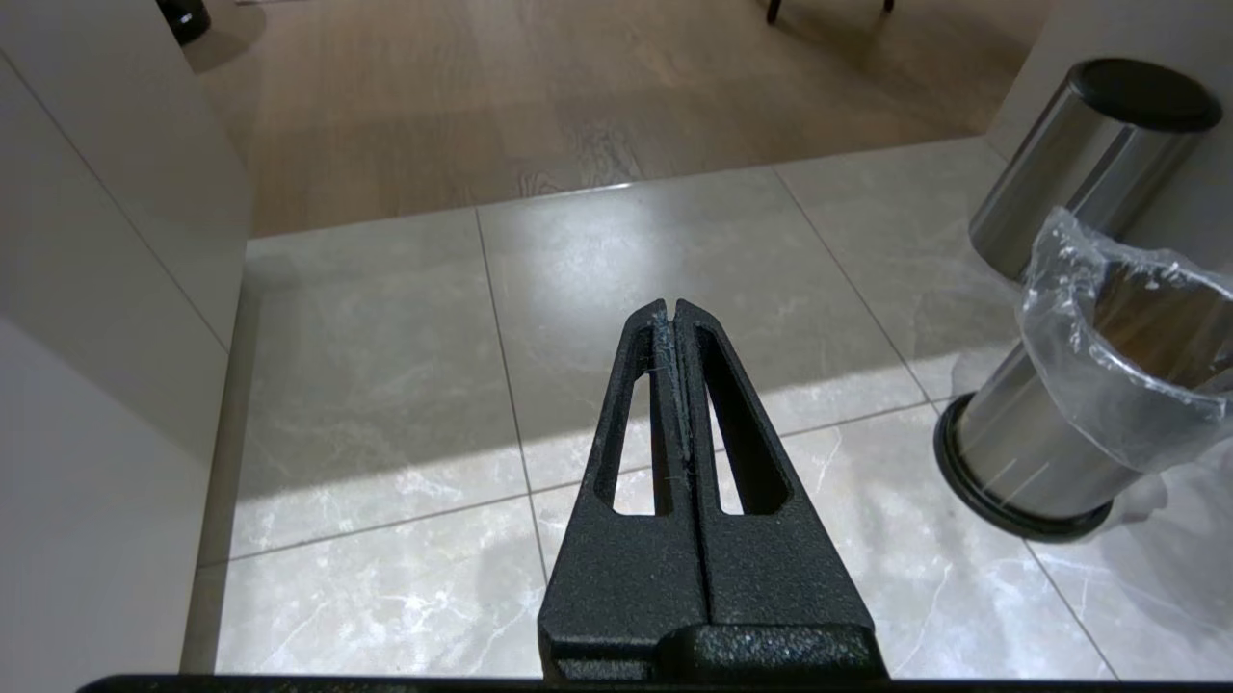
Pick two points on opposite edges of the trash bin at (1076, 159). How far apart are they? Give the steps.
Actual size: about 21.1 cm
Edge pixels: (1035, 124), (1138, 212)
Apparent size = sqrt((1138 - 1035)^2 + (212 - 124)^2) = 135 px
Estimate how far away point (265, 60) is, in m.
1.631
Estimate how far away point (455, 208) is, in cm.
124.4
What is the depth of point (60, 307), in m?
0.534
